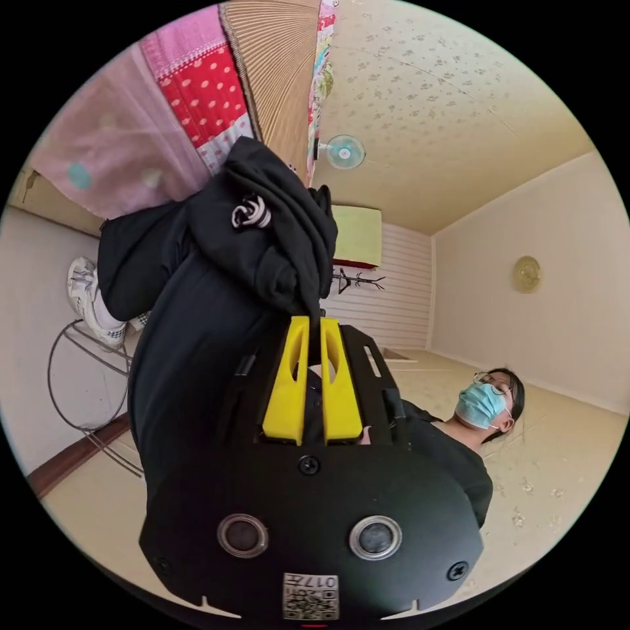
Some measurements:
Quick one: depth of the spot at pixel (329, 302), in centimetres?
283.7 centimetres
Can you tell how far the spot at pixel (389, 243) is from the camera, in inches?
115.7 inches
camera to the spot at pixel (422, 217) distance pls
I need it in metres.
2.541 metres
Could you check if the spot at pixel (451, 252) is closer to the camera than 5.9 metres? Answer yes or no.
yes
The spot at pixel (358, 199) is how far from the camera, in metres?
2.391 metres
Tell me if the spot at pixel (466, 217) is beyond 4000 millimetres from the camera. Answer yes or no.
no
